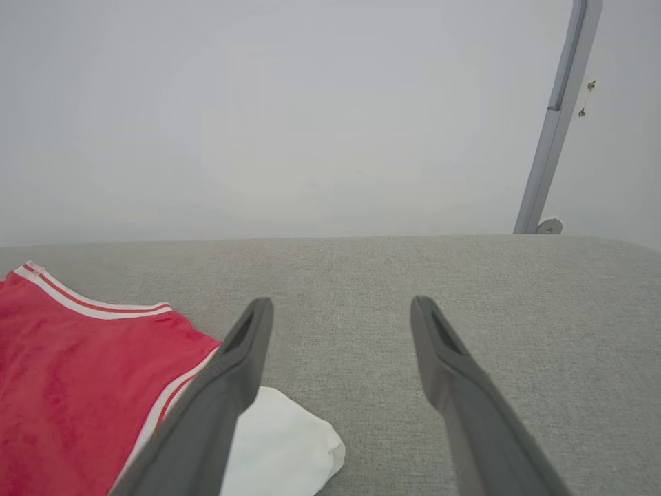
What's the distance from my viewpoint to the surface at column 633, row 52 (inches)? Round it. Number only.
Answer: 18
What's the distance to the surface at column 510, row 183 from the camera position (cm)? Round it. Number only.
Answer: 52
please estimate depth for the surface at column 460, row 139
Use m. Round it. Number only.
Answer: 0.49
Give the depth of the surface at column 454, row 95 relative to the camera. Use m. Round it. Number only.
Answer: 0.46
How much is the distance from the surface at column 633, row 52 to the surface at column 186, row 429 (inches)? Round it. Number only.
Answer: 27
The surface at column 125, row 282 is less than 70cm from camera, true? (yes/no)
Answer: Yes
